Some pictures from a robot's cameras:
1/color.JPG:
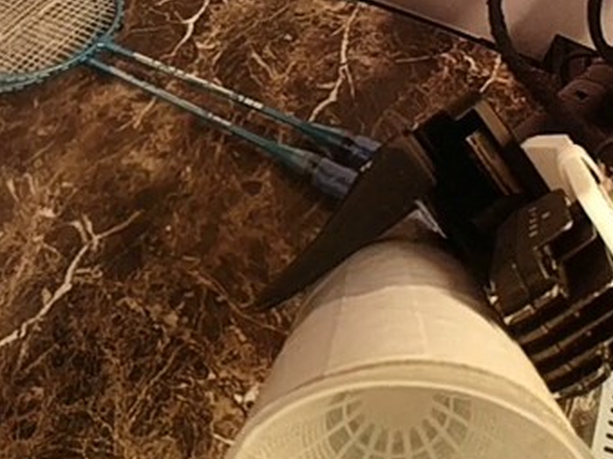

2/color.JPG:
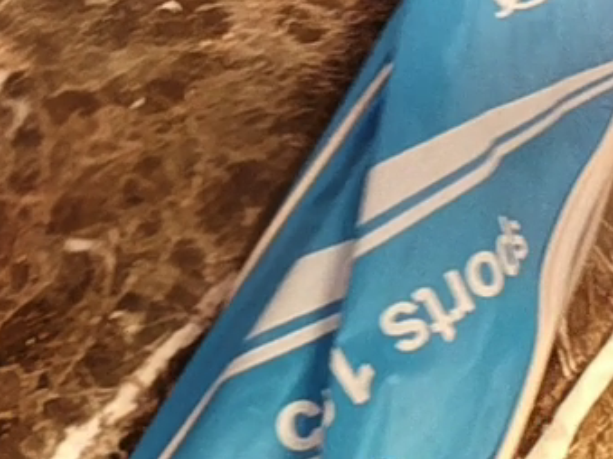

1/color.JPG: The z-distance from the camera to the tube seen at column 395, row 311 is 12.1 centimetres.
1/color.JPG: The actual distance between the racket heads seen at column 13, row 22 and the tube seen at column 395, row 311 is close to 59.8 centimetres.
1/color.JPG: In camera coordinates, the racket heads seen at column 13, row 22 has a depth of 57.0 centimetres.
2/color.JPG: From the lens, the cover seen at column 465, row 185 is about 19.9 centimetres away.
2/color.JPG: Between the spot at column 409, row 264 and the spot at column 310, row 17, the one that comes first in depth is the spot at column 409, row 264.
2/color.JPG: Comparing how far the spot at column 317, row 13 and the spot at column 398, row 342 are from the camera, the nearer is the spot at column 398, row 342.
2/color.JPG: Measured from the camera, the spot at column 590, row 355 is 27.8 centimetres away.
